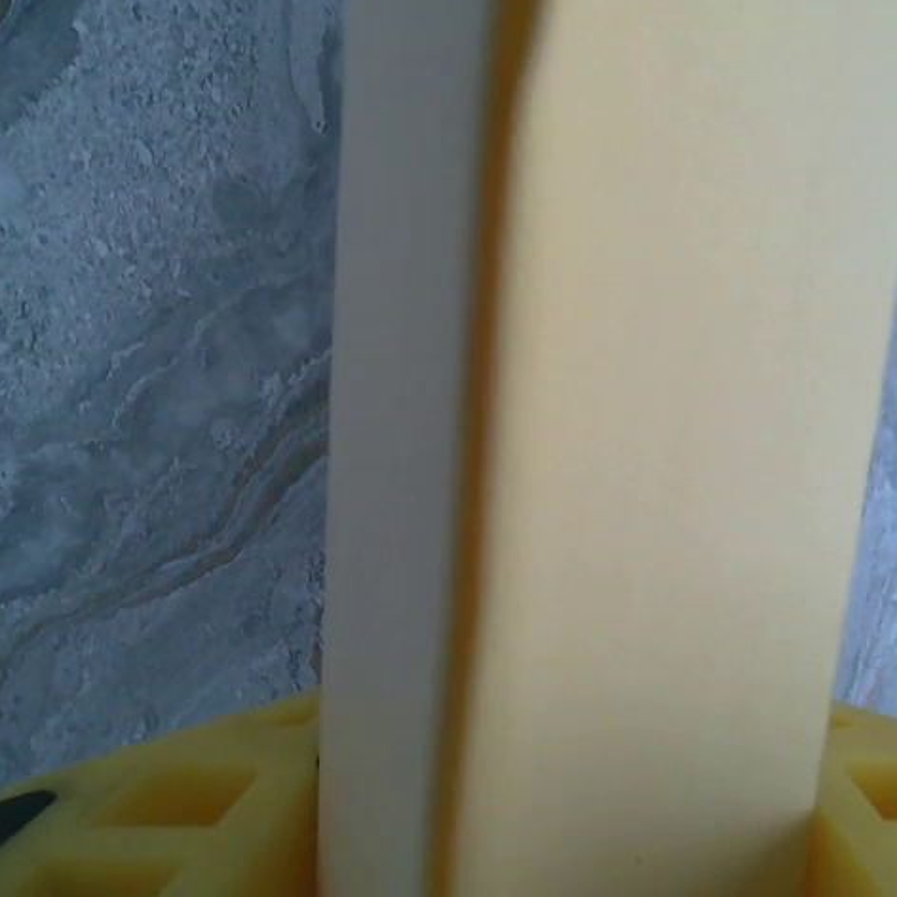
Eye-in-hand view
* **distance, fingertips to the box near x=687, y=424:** 5.7 centimetres
